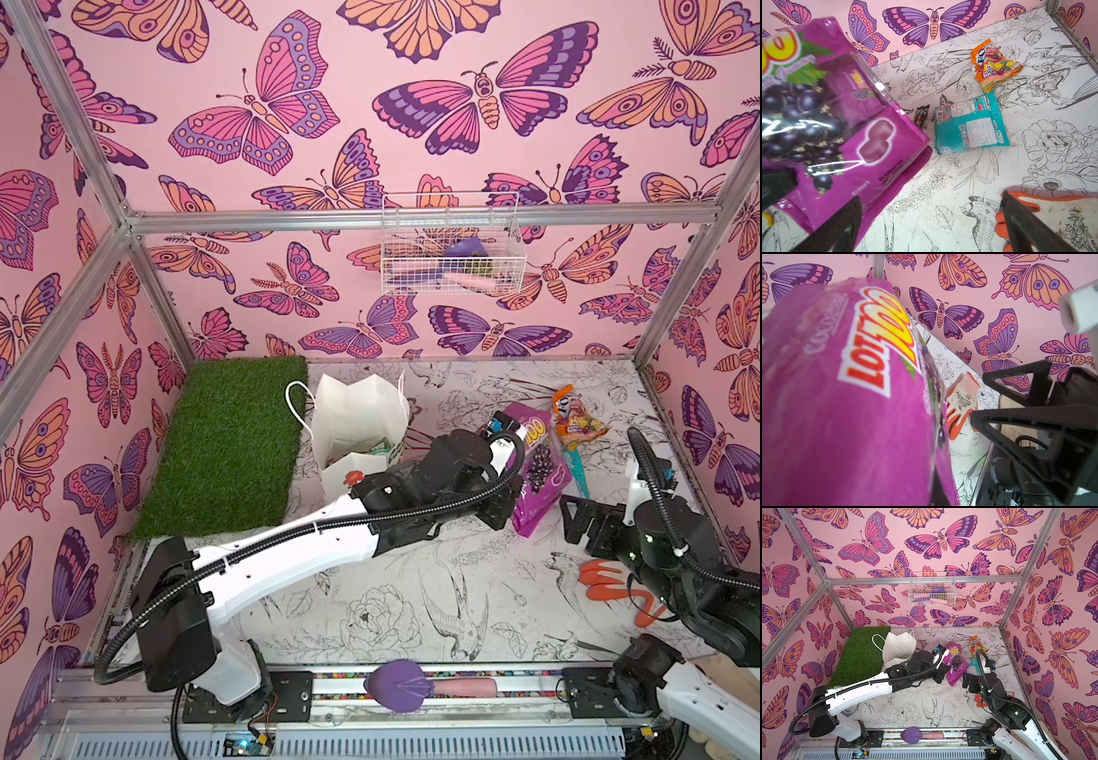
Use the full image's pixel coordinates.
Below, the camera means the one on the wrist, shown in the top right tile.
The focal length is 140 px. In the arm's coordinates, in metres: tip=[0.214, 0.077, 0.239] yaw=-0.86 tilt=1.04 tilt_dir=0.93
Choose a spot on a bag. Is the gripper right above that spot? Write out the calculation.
Bag: pixel (809, 120)
Where the gripper would land: (972, 212)
Offset right in the picture ≈ -0.069 m
Offset up in the picture ≈ 0.045 m
Picture right, in the arm's axes = (cos(yaw), sin(yaw)) = (cos(-0.86), sin(-0.86)) = (0.652, -0.758)
Picture up, in the arm's axes = (-sin(yaw), cos(yaw)) = (0.758, 0.652)
Move = offset right × picture right + offset up × picture up = -0.069 × (0.652, -0.758) + 0.045 × (0.758, 0.652) = (-0.011, 0.082) m
Target = tip + move = (0.214, 0.077) + (-0.011, 0.082) = (0.203, 0.159) m
Distance to move = √((-0.011)² + 0.082²) = 0.083 m
Lined up (within 0.02 m)? 0.083 ≥ 0.02, so no
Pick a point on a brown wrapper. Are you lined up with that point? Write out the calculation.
Brown wrapper: pixel (921, 116)
Where the gripper would land: (972, 212)
Offset right in the picture ≈ -0.105 m
Offset up in the picture ≈ 0.209 m
Picture right, in the arm's axes = (cos(yaw), sin(yaw)) = (cos(-0.86), sin(-0.86)) = (0.652, -0.758)
Picture up, in the arm's axes = (-sin(yaw), cos(yaw)) = (0.758, 0.652)
Move = offset right × picture right + offset up × picture up = -0.105 × (0.652, -0.758) + 0.209 × (0.758, 0.652) = (0.090, 0.216) m
Target = tip + move = (0.214, 0.077) + (0.090, 0.216) = (0.304, 0.293) m
Distance to move = √(0.090² + 0.216²) = 0.234 m
Lined up (within 0.02 m)? 0.234 ≥ 0.02, so no
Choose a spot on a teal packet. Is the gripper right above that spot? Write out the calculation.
Teal packet: pixel (969, 128)
Where the gripper would land: (972, 212)
Offset right in the picture ≈ 0.017 m, ignoring height (the point only appears left of the landing spot because of the viewpoint)
Offset up in the picture ≈ 0.156 m
Picture right, in the arm's axes = (cos(yaw), sin(yaw)) = (cos(-0.86), sin(-0.86)) = (0.652, -0.758)
Picture up, in the arm's axes = (-sin(yaw), cos(yaw)) = (0.758, 0.652)
Move = offset right × picture right + offset up × picture up = 0.017 × (0.652, -0.758) + 0.156 × (0.758, 0.652) = (0.129, 0.089) m
Target = tip + move = (0.214, 0.077) + (0.129, 0.089) = (0.343, 0.166) m
Distance to move = √(0.129² + 0.089²) = 0.157 m
Lined up (within 0.02 m)? 0.157 ≥ 0.02, so no
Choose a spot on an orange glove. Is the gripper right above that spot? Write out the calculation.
Orange glove: pixel (1060, 213)
Where the gripper would land: (972, 212)
Offset right in the picture ≈ 0.137 m
Offset up in the picture ≈ -0.002 m
Picture right, in the arm's axes = (cos(yaw), sin(yaw)) = (cos(-0.86), sin(-0.86)) = (0.652, -0.758)
Picture up, in the arm's axes = (-sin(yaw), cos(yaw)) = (0.758, 0.652)
Move = offset right × picture right + offset up × picture up = 0.137 × (0.652, -0.758) + (-0.002) × (0.758, 0.652) = (0.088, -0.105) m
Target = tip + move = (0.214, 0.077) + (0.088, -0.105) = (0.302, -0.028) m
Distance to move = √(0.088² + (-0.105)²) = 0.137 m
Lined up (within 0.02 m)? 0.137 ≥ 0.02, so no
